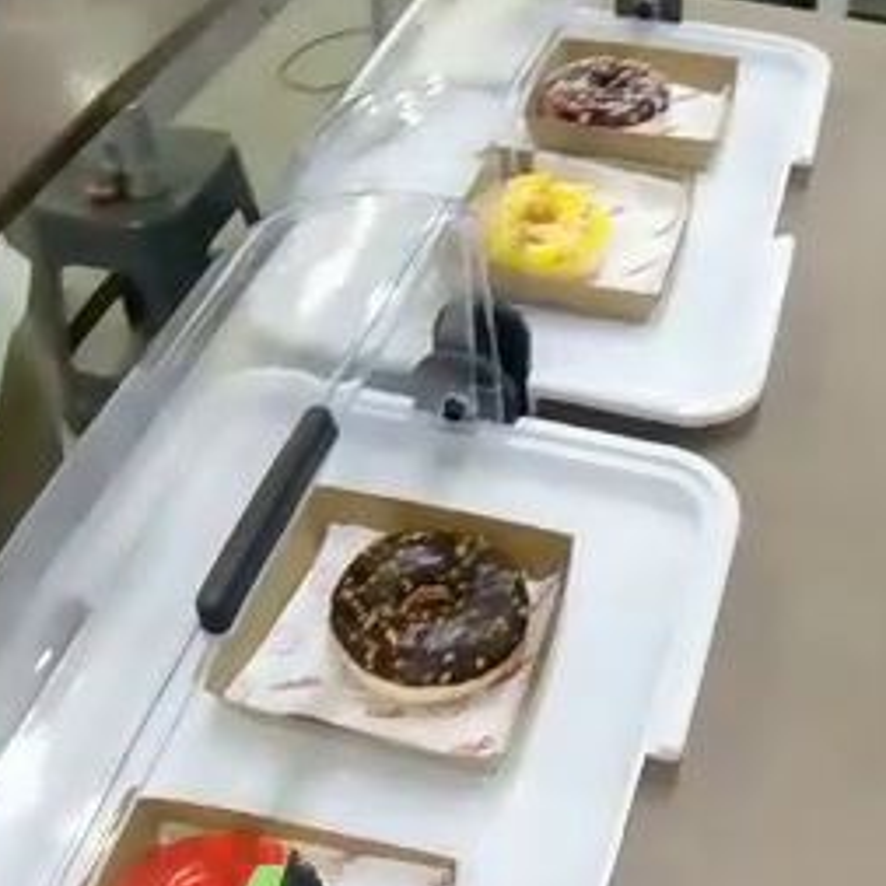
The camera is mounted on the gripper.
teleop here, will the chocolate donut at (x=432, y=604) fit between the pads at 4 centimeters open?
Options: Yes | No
No

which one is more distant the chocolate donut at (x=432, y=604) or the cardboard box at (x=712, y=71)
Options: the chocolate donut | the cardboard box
the cardboard box

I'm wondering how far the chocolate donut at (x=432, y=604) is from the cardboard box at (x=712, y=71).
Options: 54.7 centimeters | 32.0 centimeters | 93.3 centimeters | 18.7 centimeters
54.7 centimeters

